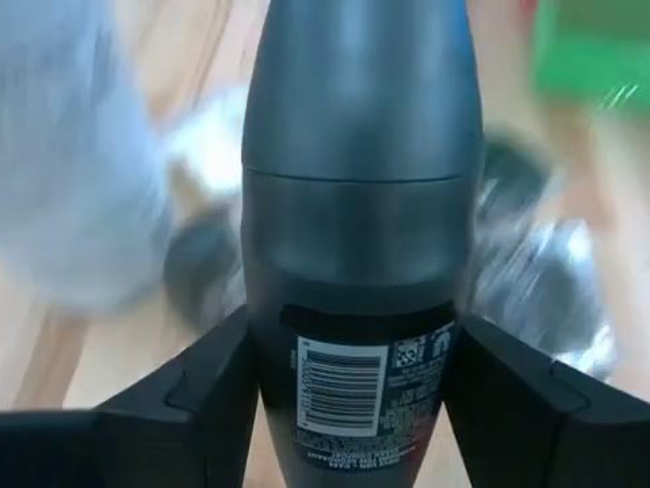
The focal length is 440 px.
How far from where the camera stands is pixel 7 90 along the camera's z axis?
0.137 metres

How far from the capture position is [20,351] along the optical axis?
0.829ft

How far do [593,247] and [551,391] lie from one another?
0.995ft

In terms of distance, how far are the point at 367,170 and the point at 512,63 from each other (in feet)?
1.398

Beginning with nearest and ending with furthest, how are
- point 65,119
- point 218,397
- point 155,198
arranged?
point 218,397 → point 65,119 → point 155,198

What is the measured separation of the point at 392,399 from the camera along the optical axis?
0.081 m

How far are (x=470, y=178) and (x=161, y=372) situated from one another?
60 millimetres

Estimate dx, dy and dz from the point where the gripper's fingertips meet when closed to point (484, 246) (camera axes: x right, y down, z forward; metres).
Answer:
(0.101, -0.019, 0.191)

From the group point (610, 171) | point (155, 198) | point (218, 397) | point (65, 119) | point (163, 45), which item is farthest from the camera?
point (163, 45)

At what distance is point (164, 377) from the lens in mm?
66

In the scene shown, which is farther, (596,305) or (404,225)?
(596,305)

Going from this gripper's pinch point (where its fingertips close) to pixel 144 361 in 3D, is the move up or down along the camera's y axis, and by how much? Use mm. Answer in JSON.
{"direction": "down", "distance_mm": 49}

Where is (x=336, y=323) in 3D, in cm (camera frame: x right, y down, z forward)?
(0.2, 1.3, 7.4)

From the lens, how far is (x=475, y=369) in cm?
8.1

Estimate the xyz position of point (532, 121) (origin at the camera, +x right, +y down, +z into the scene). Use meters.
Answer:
(0.180, -0.106, 0.384)

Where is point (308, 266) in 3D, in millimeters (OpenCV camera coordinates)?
(-3, 4, 73)

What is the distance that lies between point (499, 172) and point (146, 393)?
338 mm

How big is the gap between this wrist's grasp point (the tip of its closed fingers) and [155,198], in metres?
0.166

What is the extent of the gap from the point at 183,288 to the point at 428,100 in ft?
0.789

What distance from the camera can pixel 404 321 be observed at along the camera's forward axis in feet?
0.245

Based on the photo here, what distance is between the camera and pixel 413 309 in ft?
0.244

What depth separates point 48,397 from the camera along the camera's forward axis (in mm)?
242

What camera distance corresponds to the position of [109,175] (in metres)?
0.192

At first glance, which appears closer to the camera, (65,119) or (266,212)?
(266,212)

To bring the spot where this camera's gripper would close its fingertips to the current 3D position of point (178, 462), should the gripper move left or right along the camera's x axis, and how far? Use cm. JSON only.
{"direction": "left", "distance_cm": 2.4}

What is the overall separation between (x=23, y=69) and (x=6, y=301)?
190 millimetres

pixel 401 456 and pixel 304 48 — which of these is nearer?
pixel 304 48
